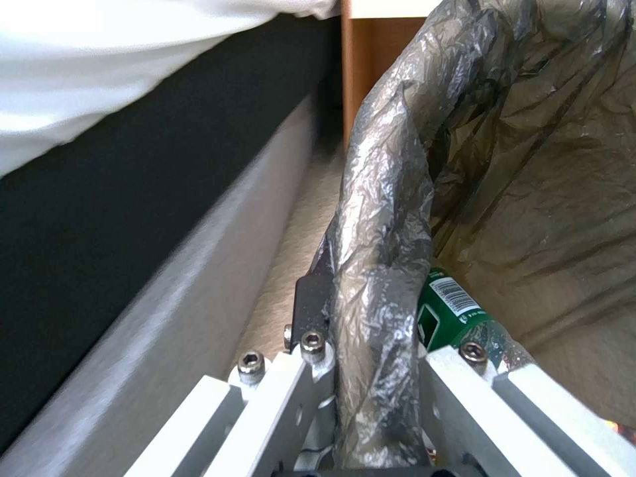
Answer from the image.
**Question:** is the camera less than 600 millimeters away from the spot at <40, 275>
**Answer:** yep

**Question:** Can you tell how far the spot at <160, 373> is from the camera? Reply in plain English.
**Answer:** About 452 millimeters.

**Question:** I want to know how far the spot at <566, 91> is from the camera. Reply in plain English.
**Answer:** Somewhere near 184 millimeters.

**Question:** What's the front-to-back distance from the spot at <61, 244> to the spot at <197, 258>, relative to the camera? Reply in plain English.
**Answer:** 197 millimeters, approximately.

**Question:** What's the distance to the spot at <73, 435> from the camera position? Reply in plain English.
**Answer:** Roughly 351 millimeters from the viewpoint.

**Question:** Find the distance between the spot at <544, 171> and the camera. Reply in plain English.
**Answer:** Estimated at 213 millimeters.

